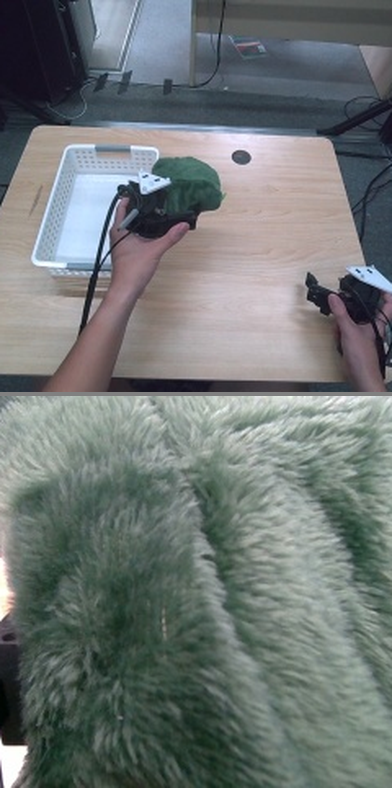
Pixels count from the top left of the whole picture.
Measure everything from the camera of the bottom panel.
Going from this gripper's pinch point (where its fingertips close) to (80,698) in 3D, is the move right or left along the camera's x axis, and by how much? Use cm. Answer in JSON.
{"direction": "left", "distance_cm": 2.1}

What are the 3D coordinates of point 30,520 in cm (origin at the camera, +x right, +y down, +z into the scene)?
(-3.1, -1.3, 6.3)

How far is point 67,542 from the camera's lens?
0.207 ft

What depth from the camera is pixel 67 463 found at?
0.063 m

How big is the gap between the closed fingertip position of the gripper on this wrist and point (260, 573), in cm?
5.5

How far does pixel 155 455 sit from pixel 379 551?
0.144ft

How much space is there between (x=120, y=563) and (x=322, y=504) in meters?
0.038

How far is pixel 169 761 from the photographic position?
58 mm

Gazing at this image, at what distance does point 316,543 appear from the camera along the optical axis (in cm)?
6.5

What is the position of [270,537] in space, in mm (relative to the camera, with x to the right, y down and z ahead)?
(12, -9, 61)

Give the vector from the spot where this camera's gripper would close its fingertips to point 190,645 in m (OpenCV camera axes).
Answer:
(-0.002, 0.001, -0.055)

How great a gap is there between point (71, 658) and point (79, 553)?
1.9 centimetres

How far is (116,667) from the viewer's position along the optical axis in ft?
0.199

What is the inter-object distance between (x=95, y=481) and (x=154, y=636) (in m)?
0.030

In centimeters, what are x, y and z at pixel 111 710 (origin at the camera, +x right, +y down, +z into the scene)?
(-1.4, 2.0, 6.0)

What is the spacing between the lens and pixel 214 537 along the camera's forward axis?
6.2 centimetres

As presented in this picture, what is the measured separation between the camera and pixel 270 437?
6.5 centimetres

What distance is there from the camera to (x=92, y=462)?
6.3 centimetres

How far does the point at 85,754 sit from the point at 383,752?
0.051 m

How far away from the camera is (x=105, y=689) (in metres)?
0.060

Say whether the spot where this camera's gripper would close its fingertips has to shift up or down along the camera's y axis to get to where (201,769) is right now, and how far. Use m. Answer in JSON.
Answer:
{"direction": "down", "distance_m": 0.021}
